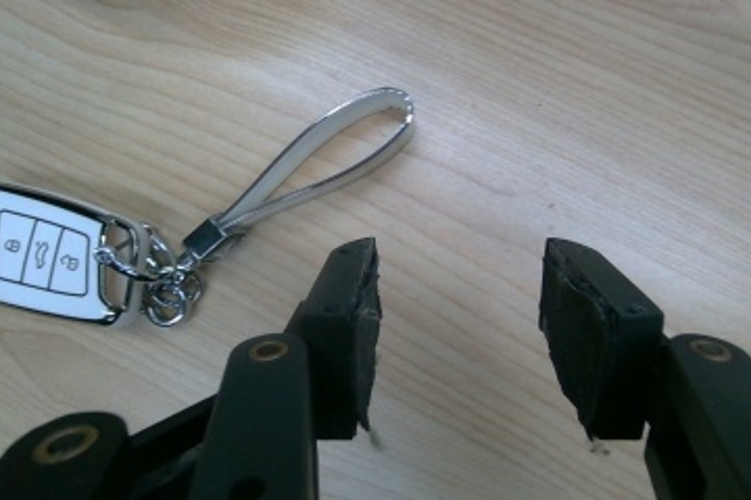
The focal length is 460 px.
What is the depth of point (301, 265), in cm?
16.2
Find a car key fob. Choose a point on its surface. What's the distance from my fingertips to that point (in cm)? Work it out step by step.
Where the fingertips would meet: at (460, 276), depth ≈ 11.2 cm
Car key fob: at (46, 230), depth ≈ 14.6 cm
Ahead = object depth - fingertip depth = 14.6 - 11.2 = 3.4 cm
Right of the fingertips ≈ -13.1 cm
Down from the fingertips ≈ -1.3 cm
Straight-line distance = sqrt(ahead^2 + right^2 + down^2) = sqrt(3.4^2 + (-13.1)^2 + (-1.3)^2) = 13.6 cm
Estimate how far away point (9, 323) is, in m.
0.165
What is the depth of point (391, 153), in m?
0.161
